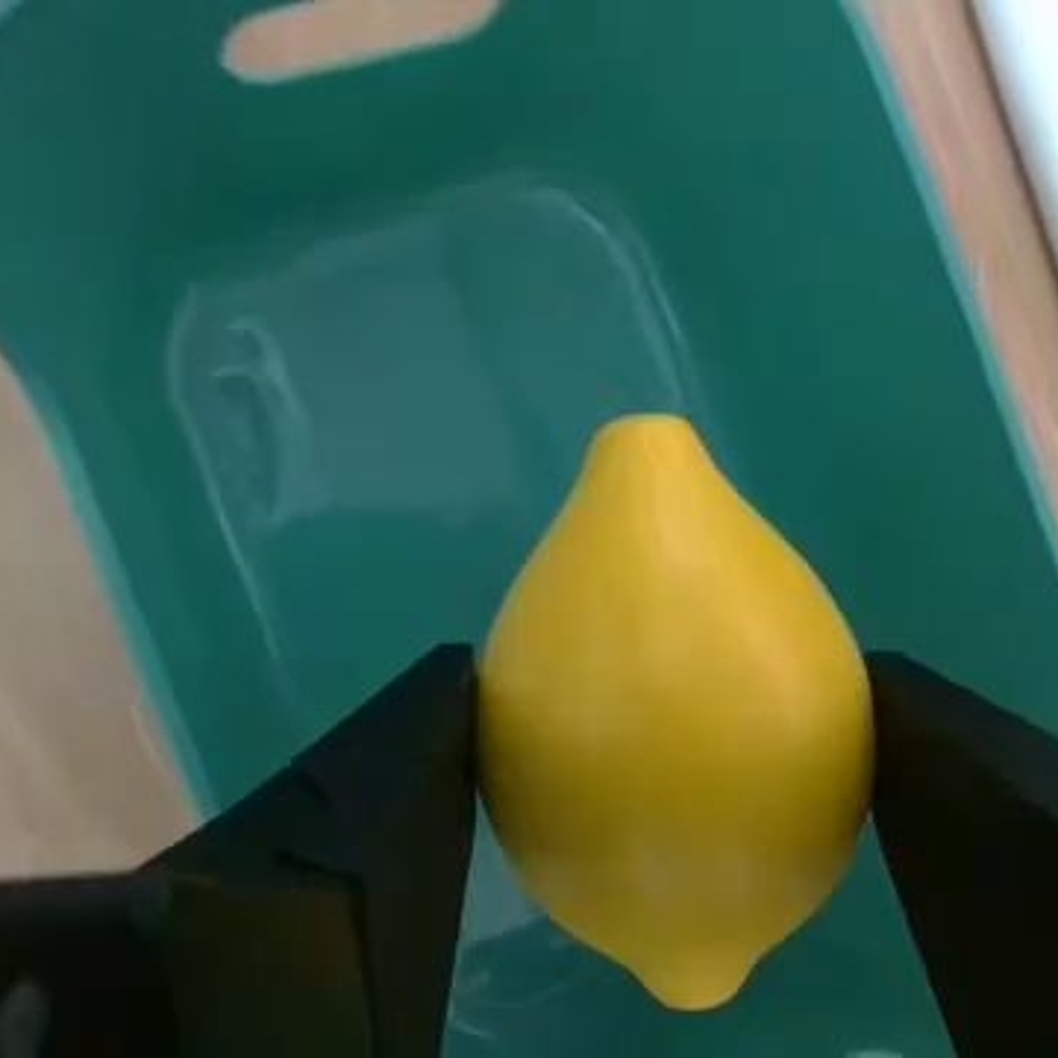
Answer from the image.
How far away from the viewer does the yellow toy lemon sit? No need to be exact. -> 9 cm
Is the breadth of the yellow toy lemon smaller than 3.2 cm? Yes or no? -> no
